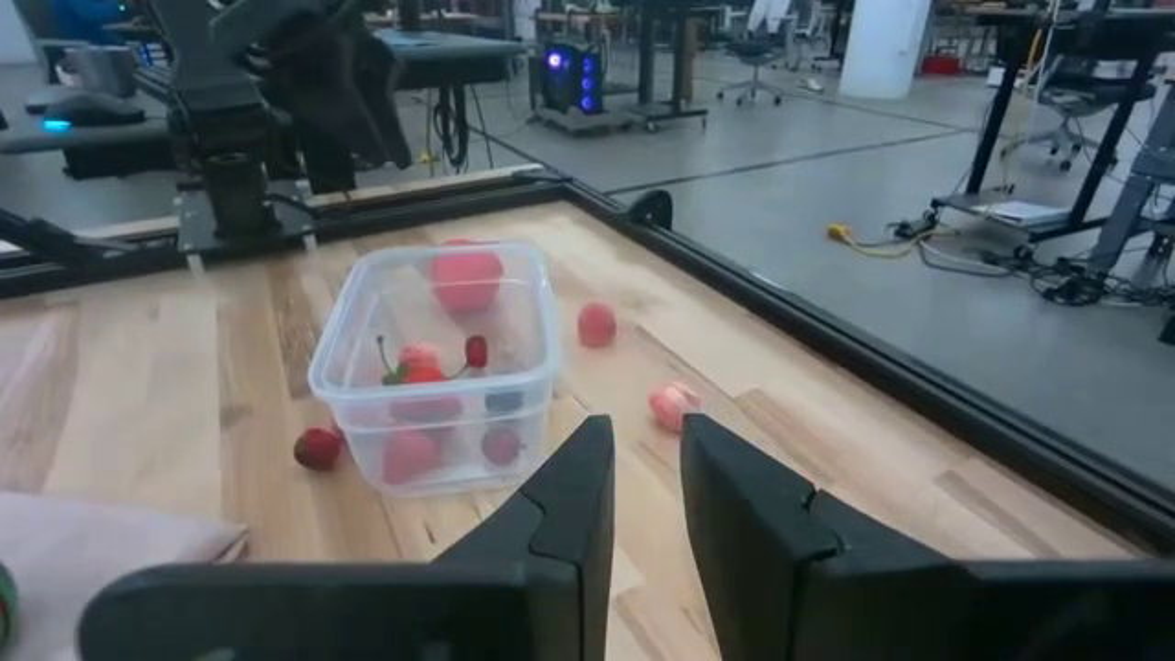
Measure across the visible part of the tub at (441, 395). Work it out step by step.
Actual size ≈ 11.9 cm
Edge pixels: (308, 377), (560, 363)
Size in pixels = √((560 - 308)² + (377 - 363)²) = 252 px
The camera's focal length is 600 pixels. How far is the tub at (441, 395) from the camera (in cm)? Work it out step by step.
Depth = focal length × actual size / size in pixels = 600 × 11.9 / 252 = 28.3 cm
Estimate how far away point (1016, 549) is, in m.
0.297
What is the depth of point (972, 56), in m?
5.593
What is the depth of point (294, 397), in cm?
40.7
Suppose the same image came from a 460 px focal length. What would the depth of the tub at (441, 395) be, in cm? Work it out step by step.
Depth = focal length × actual size / size in pixels = 460 × 11.9 / 252 = 21.7 cm
